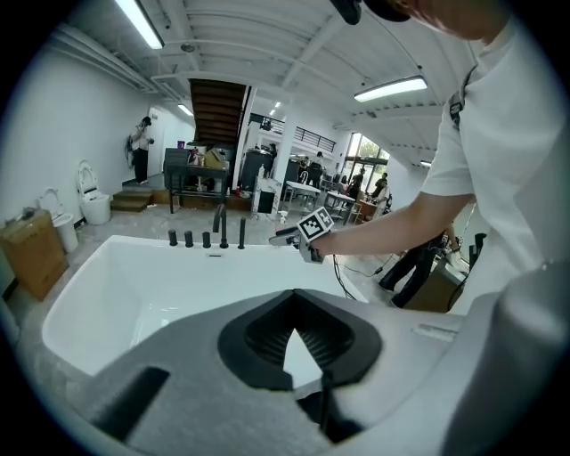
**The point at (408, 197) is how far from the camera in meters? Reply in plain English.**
Measured from the camera, the point at (408, 197) is 4.35 meters away.

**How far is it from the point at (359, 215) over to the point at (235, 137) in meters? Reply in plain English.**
The actual distance between the point at (359, 215) and the point at (235, 137) is close to 4.82 meters.

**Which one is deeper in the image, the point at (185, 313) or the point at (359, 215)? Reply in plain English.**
Of the point at (359, 215) and the point at (185, 313), the one farther from the camera is the point at (359, 215).

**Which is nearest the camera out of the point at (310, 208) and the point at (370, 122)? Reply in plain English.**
In the depth comparison of the point at (310, 208) and the point at (370, 122), the closer one is the point at (370, 122).

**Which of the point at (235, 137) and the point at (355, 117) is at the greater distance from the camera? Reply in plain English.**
Of the point at (235, 137) and the point at (355, 117), the one with the larger depth is the point at (235, 137).

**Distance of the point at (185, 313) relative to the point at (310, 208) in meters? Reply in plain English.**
The point at (185, 313) lies at a distance from the point at (310, 208) of about 3.76 meters.

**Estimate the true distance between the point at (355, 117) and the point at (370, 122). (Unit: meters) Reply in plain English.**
The vector from the point at (355, 117) to the point at (370, 122) has a length of 0.45 meters.

